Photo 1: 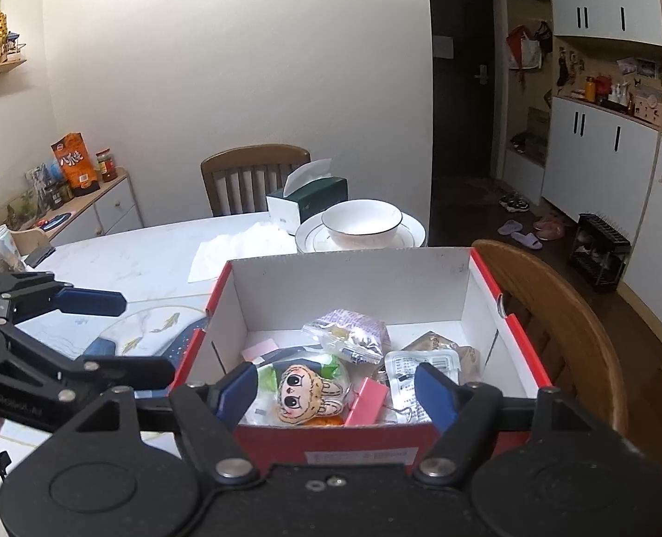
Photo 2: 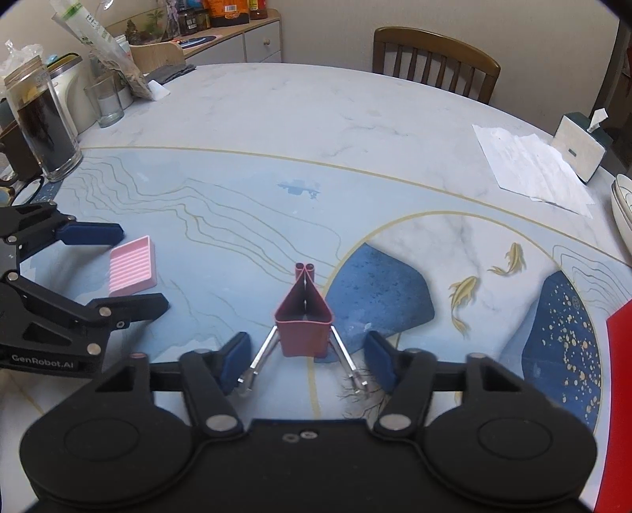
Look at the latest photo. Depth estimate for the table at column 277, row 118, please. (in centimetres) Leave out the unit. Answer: 31.5
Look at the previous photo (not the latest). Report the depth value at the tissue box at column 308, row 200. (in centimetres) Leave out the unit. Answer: 61.5
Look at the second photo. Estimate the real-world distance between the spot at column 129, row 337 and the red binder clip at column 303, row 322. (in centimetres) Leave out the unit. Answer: 13.1
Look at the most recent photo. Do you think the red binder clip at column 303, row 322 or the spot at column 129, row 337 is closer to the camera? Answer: red binder clip at column 303, row 322
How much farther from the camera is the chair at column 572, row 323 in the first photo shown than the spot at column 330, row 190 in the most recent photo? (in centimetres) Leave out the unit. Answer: 13.6
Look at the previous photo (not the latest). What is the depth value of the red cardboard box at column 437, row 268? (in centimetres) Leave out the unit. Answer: 37.6
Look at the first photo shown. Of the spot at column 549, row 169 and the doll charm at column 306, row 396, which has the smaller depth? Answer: doll charm at column 306, row 396
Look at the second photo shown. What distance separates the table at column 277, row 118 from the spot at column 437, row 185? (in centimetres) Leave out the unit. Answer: 19.8
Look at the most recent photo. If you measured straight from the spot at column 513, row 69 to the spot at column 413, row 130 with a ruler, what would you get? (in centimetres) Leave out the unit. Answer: 92.1
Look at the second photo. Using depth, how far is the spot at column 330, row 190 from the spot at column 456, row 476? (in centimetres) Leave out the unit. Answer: 22.7
